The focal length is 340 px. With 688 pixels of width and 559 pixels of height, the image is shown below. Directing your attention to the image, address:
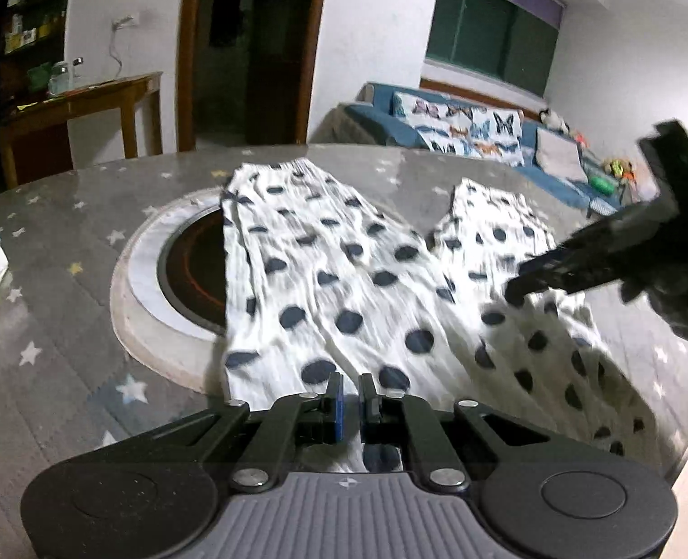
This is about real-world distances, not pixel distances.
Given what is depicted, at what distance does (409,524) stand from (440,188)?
518 millimetres

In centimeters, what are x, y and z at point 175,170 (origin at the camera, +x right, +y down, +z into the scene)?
(-25.9, -17.1, 45.4)

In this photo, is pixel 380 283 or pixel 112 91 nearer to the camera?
pixel 380 283

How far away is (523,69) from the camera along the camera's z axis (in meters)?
2.806

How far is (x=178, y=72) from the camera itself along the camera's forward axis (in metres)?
1.632

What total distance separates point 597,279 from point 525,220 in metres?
0.302

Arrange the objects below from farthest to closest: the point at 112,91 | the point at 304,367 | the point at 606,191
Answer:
the point at 606,191, the point at 112,91, the point at 304,367

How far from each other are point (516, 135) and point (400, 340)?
106.35 inches

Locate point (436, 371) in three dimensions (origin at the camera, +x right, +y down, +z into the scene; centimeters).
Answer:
(6.0, 5.9, 20.6)

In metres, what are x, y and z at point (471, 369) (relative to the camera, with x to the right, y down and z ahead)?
(0.085, 0.059, 0.208)

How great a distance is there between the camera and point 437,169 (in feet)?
1.949

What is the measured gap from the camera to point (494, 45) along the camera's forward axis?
102.73 inches

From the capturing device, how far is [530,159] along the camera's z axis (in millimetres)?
2438

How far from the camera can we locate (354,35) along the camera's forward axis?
1790mm

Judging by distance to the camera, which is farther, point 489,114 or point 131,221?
point 489,114

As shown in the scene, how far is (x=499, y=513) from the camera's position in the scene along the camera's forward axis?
1.72 inches

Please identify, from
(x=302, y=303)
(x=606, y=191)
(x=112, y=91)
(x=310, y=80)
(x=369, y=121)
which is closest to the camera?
(x=302, y=303)

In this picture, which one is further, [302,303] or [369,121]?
[369,121]

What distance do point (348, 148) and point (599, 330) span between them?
517 mm

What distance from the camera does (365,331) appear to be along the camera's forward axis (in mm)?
231

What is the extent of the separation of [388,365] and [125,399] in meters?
0.167

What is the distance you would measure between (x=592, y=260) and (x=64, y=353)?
0.376 metres

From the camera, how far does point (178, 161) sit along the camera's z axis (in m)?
0.486
